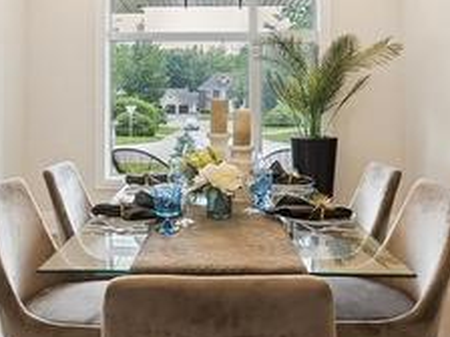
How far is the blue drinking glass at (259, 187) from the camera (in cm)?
242.8
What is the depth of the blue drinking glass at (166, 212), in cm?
214.2
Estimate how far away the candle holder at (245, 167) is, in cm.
271.5
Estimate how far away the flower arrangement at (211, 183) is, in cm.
225.0
